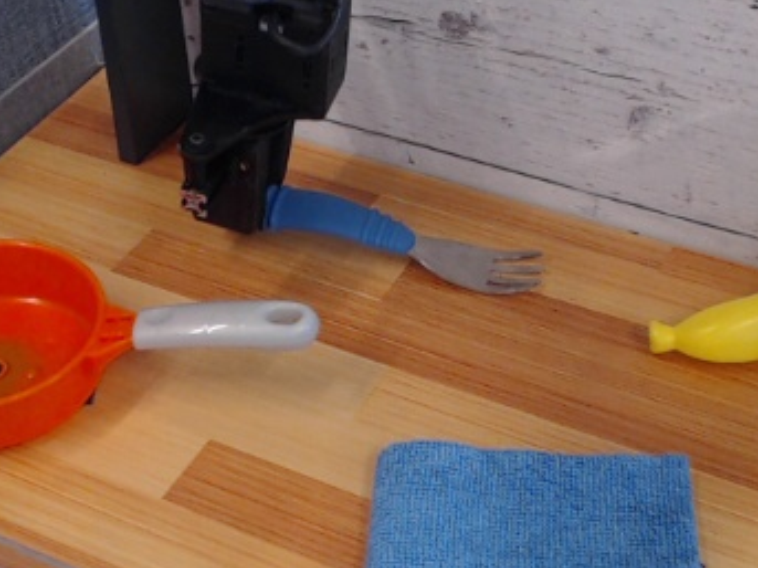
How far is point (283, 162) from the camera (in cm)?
53.8
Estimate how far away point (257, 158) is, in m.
0.48
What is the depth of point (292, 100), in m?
0.47
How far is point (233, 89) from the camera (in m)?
0.48
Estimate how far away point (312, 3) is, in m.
0.44
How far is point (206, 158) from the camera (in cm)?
45.7
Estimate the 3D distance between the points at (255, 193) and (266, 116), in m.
0.04
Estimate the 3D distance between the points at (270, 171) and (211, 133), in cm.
8.2
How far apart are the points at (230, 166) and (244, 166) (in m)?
0.005
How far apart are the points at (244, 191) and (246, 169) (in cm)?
1.1
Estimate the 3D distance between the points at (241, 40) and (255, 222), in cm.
7.7
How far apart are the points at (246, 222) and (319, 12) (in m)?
0.10
